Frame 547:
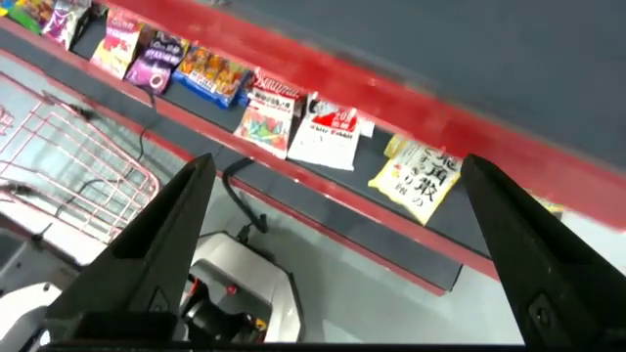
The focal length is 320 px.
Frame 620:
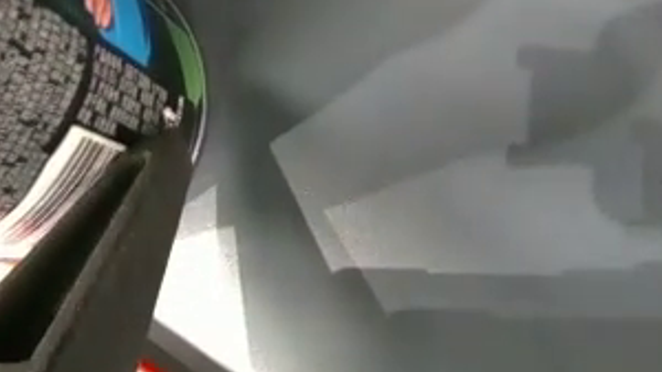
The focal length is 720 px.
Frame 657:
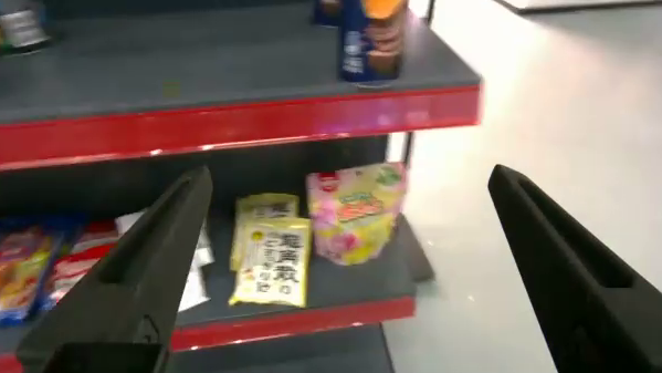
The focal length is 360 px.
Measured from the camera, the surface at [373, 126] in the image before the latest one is 15.0cm away.
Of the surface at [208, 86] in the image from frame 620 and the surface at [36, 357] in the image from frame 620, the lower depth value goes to the surface at [36, 357] in the image from frame 620.
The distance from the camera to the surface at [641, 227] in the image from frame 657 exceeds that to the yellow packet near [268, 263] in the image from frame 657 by 92.9cm.
